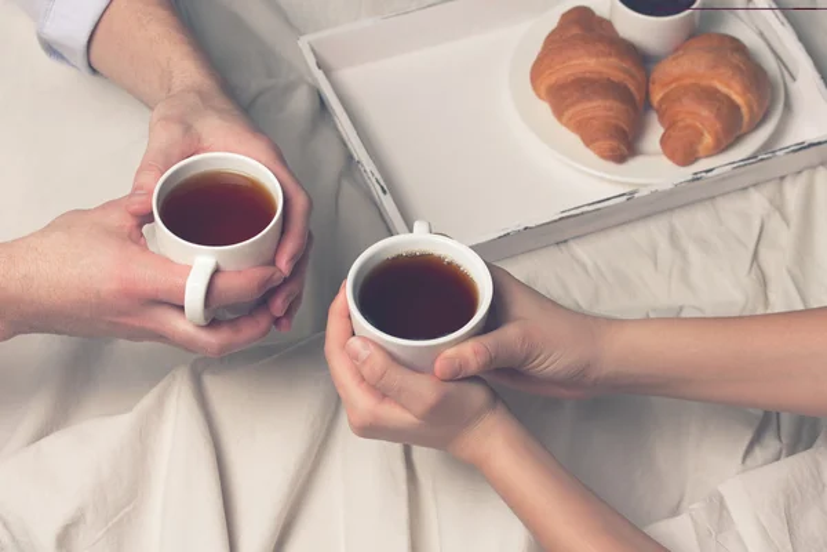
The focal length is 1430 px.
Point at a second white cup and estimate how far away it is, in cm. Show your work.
Pixel: (419, 246)
Opposite edges: (382, 347), (455, 240)
Size in pixels = √((455 − 382)² + (347 − 240)²) = 130 px
Actual size ≈ 7.4 cm
Depth = focal length × actual size ÷ size in pixels = 1430 × 7.4 ÷ 130 = 81.4 cm
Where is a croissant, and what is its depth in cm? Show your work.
Pixel: (591, 82)
Opposite edges: (565, 13), (623, 160)
Size in pixels = √((623 − 565)² + (160 − 13)²) = 158 px
Actual size ≈ 12.5 cm
Depth = focal length × actual size ÷ size in pixels = 1430 × 12.5 ÷ 158 = 113.1 cm
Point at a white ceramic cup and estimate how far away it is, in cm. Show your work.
Pixel: (208, 253)
Opposite edges: (203, 324), (228, 153)
Size in pixels = √((228 − 203)² + (324 − 153)²) = 173 px
Actual size ≈ 10.0 cm
Depth = focal length × actual size ÷ size in pixels = 1430 × 10.0 ÷ 173 = 82.7 cm
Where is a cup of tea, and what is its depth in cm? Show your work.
Pixel: (217, 221)
Opposite edges: (195, 323), (232, 153)
Size in pixels = √((232 − 195)² + (323 − 153)²) = 174 px
Actual size ≈ 10.3 cm
Depth = focal length × actual size ÷ size in pixels = 1430 × 10.3 ÷ 174 = 84.6 cm
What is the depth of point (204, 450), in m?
0.894
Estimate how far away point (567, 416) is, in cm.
95.2
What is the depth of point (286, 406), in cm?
93.9
